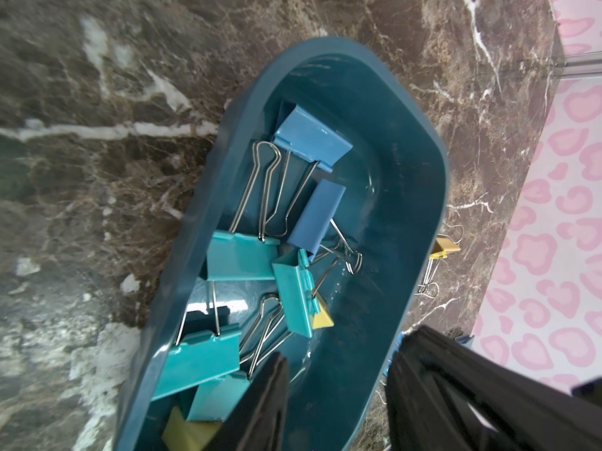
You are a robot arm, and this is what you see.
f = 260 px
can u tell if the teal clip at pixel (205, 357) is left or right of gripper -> left
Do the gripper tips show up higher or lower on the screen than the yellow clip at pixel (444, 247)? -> Lower
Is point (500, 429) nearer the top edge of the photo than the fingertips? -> No
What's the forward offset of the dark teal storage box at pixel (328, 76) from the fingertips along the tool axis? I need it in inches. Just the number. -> 3.3
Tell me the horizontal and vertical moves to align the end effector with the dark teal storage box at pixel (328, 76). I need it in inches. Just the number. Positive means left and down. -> [0.2, -3.5]
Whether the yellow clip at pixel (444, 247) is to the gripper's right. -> Yes
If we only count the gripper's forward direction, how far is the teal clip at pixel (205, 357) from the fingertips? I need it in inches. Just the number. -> 1.6
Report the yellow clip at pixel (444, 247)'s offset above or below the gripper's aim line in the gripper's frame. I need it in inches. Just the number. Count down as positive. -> 3.4
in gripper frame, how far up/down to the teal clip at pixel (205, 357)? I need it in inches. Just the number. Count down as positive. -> 1.9
